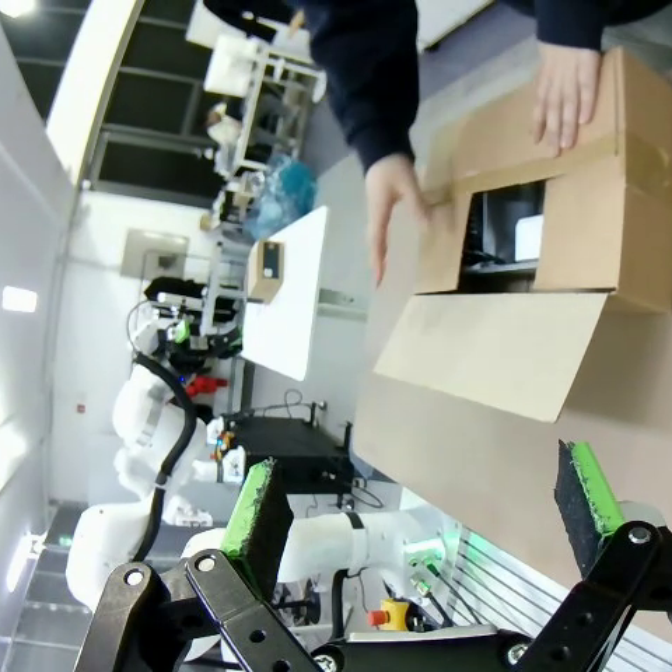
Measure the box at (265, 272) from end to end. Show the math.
Actual size ≈ 25.8 cm
Edge pixels: (265, 241), (265, 303)
Size in the image = 303 - 241 = 62 px
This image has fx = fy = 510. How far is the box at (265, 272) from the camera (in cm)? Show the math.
Distance from the camera = focal length × actual size / size in the image = 510 × 25.8 / 62 = 212.2 cm
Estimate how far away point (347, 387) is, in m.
3.221
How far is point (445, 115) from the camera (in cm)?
251.3
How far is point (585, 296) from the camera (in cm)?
42.8
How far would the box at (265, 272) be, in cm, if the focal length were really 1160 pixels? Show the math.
Distance from the camera = focal length × actual size / size in the image = 1160 × 25.8 / 62 = 482.7 cm
